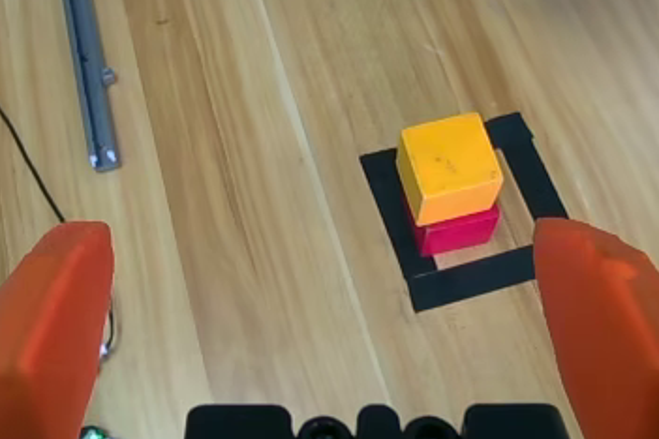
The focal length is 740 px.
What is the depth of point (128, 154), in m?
0.459
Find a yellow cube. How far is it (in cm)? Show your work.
Pixel: (447, 162)
Edge pixels: (437, 122), (461, 217)
Apparent size = sqrt((461 - 437)^2 + (217 - 122)^2) = 98 px
Physical size ≈ 4.9 cm
Depth = focal length * physical size / apparent size = 740 * 4.9 / 98 = 37.0 cm
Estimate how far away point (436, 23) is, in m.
0.480
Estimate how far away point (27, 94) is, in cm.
48.2
